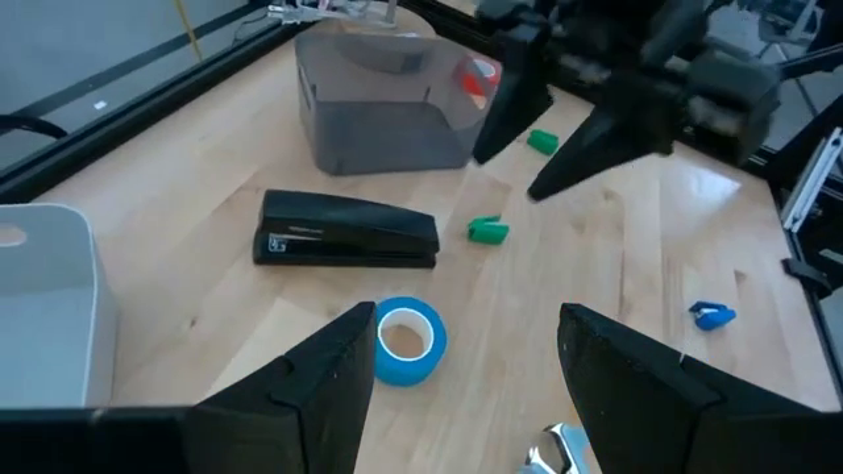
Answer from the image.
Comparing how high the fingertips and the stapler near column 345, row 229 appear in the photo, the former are lower.
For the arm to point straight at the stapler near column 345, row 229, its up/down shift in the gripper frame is 5.0 centimeters down.
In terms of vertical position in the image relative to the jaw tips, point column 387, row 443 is further down.
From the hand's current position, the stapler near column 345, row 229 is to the left.
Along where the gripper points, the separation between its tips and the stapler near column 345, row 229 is 22.2 centimeters.
